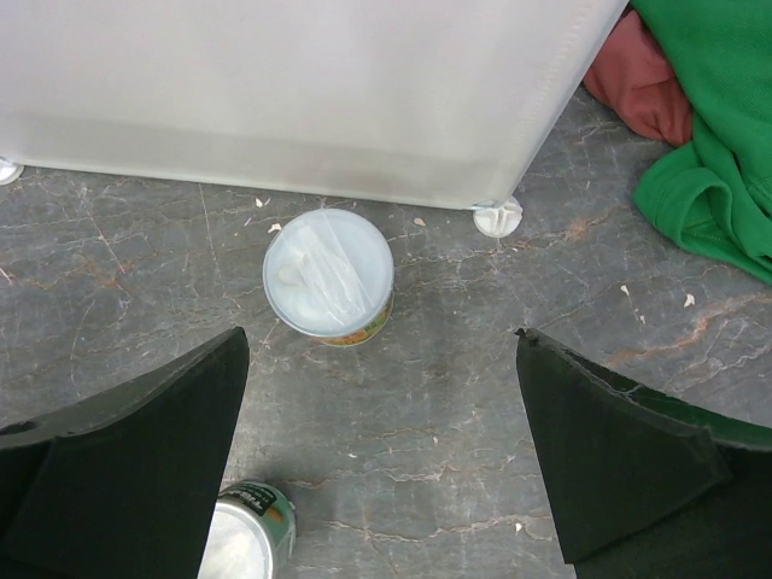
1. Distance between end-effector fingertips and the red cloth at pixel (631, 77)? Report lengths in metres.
Approximately 0.311 metres
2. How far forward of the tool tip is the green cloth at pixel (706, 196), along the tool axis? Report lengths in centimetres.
Approximately 18.1 centimetres
